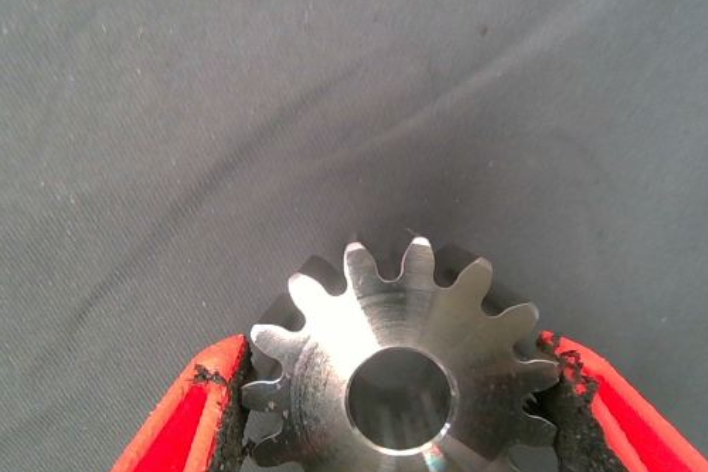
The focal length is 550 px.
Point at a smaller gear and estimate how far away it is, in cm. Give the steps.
Location: (398, 404)
Edges: (272, 378), (524, 408)
Apparent size = √((524 - 272)² + (408 - 378)²) = 254 px
Actual size ≈ 3.8 cm
Depth = focal length · actual size / apparent size = 550 · 3.8 / 254 = 8.2 cm
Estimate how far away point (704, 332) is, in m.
0.148
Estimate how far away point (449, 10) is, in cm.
12.5
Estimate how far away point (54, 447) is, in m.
0.144
